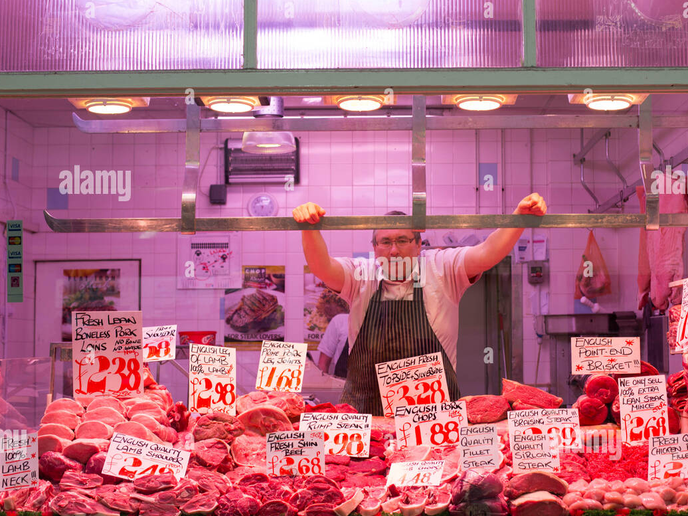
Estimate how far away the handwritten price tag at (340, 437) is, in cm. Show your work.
Opposite edges: (299, 430), (370, 436)
Physical size ≈ 35.4 cm
Apparent size = √((370 − 299)² + (436 − 430)²) = 71 px
Focal length ≈ 660 px
Depth = focal length × physical size / apparent size = 660 × 35.4 / 71 = 329.1 cm
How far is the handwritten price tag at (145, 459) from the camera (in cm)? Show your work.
Opposite edges: (107, 452), (186, 471)
Physical size ≈ 36.6 cm
Apparent size = √((186 − 107)² + (471 − 452)²) = 81 px
Depth = focal length × physical size / apparent size = 660 × 36.6 / 81 = 298.2 cm
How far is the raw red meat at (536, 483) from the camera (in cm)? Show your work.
Opposite edges: (504, 488), (568, 484)
Physical size ≈ 27.4 cm
Apparent size = √((568 − 504)² + (488 − 484)²) = 64 px
Depth = focal length × physical size / apparent size = 660 × 27.4 / 64 = 282.6 cm
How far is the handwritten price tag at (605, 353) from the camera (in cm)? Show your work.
Opposite edges: (571, 356), (640, 354)
Physical size ≈ 35.7 cm
Apparent size = √((640 − 571)² + (356 − 354)²) = 69 px
Depth = focal length × physical size / apparent size = 660 × 35.7 / 69 = 341.5 cm
